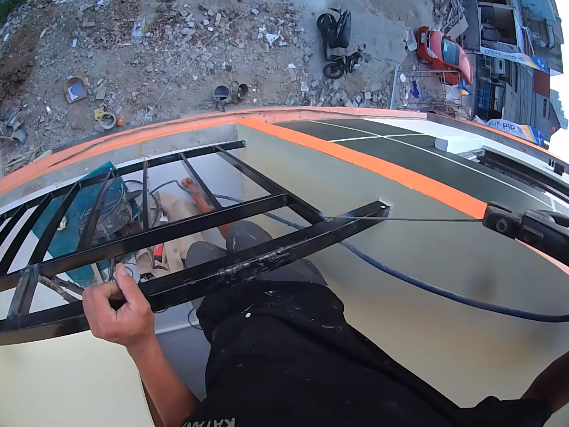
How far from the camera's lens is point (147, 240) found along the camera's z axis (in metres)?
0.44

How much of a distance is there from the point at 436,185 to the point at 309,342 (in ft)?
1.20

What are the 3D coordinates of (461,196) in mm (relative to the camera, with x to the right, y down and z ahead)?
(335, -30, 362)

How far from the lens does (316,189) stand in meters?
0.61

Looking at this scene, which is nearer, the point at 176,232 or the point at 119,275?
the point at 119,275

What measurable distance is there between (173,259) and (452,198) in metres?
1.12

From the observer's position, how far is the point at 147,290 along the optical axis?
10.68 inches

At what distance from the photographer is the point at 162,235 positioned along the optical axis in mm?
435

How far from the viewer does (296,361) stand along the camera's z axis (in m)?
0.26

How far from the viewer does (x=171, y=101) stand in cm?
375.6

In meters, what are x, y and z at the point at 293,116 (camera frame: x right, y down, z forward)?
(0.067, -0.745, 1.737)

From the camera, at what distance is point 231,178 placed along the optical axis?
4.251ft

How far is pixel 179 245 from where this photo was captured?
3.617ft

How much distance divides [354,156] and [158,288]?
1.650 ft

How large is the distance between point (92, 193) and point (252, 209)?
3.044ft

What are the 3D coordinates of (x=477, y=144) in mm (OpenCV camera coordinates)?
(1657, -585, 1488)

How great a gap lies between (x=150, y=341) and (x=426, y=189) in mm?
522

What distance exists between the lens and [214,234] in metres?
1.20

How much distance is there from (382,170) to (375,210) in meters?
0.09
